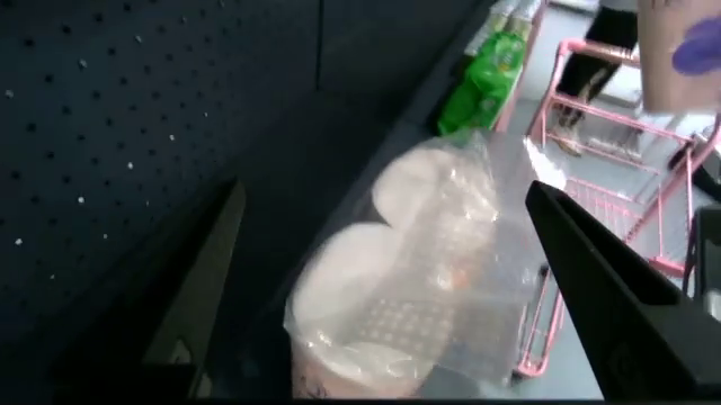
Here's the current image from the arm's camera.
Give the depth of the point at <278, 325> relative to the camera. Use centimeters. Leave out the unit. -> 34.6
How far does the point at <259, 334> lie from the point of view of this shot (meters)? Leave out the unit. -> 0.338
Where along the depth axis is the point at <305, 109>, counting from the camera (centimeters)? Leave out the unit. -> 56.9
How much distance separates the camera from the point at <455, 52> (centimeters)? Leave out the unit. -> 75.8
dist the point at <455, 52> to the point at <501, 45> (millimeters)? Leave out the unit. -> 222
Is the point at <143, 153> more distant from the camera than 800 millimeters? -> Nope.
